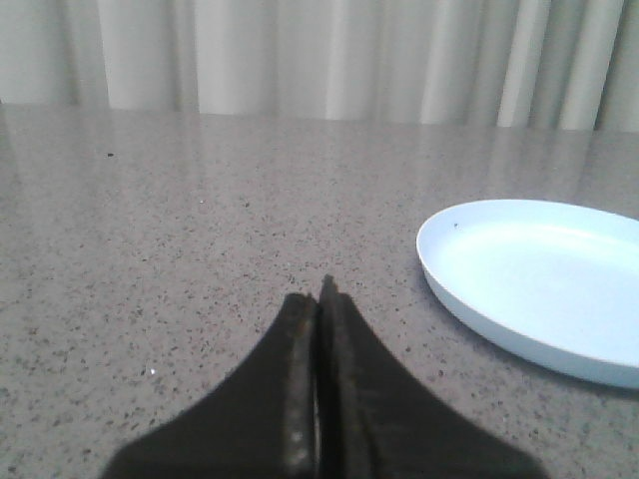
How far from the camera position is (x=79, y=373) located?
0.219m

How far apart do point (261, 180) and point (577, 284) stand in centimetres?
27.5

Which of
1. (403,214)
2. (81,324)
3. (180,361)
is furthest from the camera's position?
(403,214)

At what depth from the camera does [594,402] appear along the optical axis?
21.6 centimetres

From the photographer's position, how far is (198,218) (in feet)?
1.235

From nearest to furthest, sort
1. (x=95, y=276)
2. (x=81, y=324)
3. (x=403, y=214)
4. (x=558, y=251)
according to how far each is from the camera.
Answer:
(x=81, y=324) → (x=95, y=276) → (x=558, y=251) → (x=403, y=214)

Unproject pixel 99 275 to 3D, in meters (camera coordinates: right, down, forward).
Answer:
(-0.132, 0.035, 0.294)

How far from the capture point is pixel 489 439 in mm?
64

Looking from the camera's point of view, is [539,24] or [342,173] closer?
[342,173]

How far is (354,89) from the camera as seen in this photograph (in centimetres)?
69.2

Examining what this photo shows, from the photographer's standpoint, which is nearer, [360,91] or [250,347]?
[250,347]

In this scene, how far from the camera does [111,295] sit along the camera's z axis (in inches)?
10.84

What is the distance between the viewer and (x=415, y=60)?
68.2 centimetres

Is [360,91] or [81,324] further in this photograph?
[360,91]

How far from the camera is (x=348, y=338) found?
0.308 feet

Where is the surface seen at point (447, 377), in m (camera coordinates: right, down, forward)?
(0.059, 0.074, 0.226)

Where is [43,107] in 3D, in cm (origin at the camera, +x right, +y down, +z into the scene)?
(-39.3, -15.7, 70.2)

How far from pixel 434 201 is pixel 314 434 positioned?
1.247ft

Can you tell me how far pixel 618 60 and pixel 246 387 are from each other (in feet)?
2.494

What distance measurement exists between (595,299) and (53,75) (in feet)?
2.366

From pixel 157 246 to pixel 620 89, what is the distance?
26.06 inches

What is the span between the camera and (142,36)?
26.45 inches

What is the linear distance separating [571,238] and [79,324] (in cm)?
32.9
